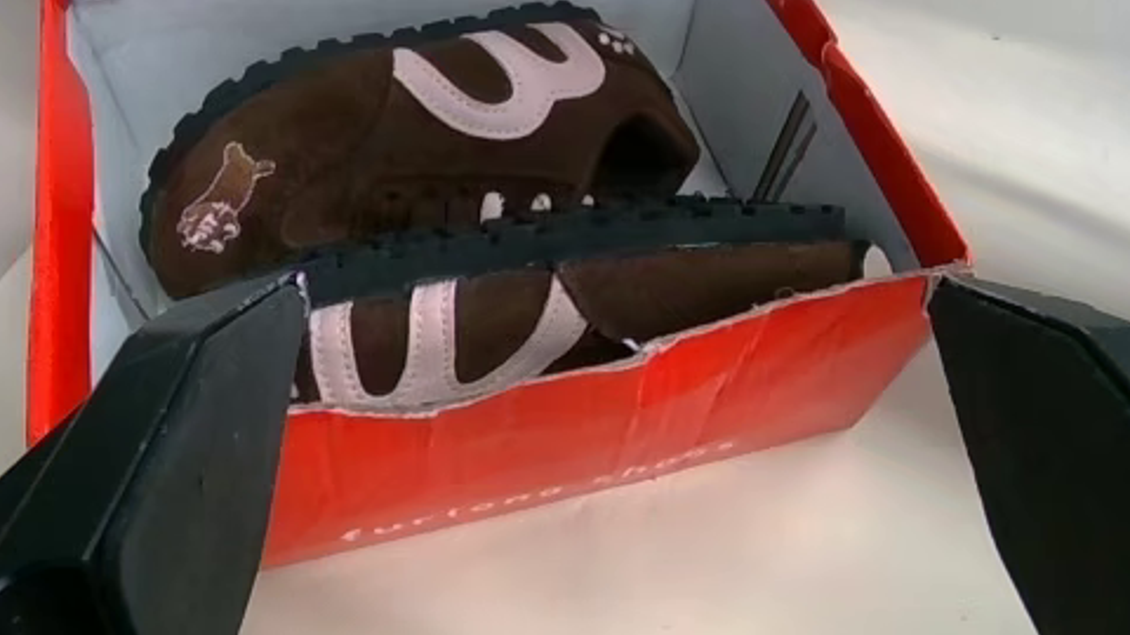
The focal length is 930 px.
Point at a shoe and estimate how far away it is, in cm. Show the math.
Location: (462, 123)
Edge pixels: (146, 193), (664, 84)
Size in the image = √((664 - 146)² + (193 - 84)²) = 529 px
Physical size ≈ 14.7 cm
Distance from the camera = focal length × physical size / size in the image = 930 × 14.7 / 529 = 25.8 cm
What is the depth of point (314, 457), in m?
0.191
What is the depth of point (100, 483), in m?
0.063
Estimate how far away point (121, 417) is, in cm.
6.8
